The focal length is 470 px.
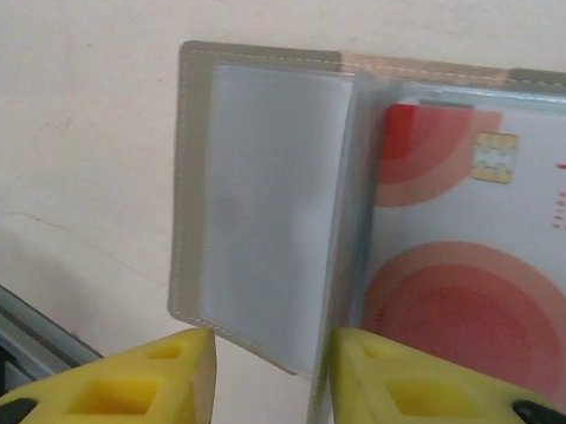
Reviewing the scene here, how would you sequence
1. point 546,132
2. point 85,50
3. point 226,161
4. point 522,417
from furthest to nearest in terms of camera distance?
point 85,50
point 226,161
point 546,132
point 522,417

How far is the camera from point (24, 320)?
262 millimetres

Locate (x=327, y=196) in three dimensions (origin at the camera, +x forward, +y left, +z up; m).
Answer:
(0.143, -0.014, 0.005)

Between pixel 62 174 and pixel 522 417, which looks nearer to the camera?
pixel 522 417

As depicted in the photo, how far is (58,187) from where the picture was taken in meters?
0.220

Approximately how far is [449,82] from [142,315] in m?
0.158

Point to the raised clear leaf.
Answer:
[346,256]

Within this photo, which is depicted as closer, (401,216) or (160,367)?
(160,367)

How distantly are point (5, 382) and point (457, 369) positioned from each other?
30.6 centimetres

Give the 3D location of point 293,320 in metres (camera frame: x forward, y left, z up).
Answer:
(0.158, -0.003, -0.036)

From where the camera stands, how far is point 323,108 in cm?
13.8

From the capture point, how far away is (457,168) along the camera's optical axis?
4.45 inches

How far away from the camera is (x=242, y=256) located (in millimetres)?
166

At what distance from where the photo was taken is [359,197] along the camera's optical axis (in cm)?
11.5

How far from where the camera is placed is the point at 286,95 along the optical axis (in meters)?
0.144

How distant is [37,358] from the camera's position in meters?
0.253

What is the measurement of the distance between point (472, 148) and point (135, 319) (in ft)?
0.526

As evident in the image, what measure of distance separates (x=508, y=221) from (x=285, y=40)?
82 mm
